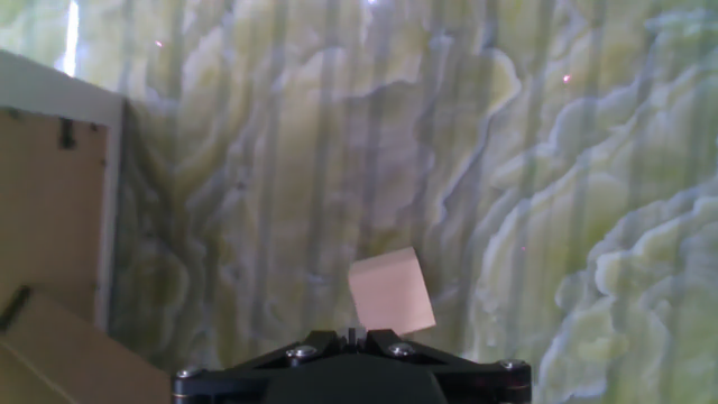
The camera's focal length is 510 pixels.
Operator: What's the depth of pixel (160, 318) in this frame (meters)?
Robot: Maybe 0.409m.
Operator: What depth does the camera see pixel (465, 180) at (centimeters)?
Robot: Roughly 38.9cm.
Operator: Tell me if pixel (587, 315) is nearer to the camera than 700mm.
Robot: yes
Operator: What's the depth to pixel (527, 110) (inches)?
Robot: It's 15.1in away.
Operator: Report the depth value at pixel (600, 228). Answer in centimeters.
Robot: About 38.5cm.
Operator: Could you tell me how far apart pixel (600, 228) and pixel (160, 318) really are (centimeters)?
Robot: It comes to 35.1cm.
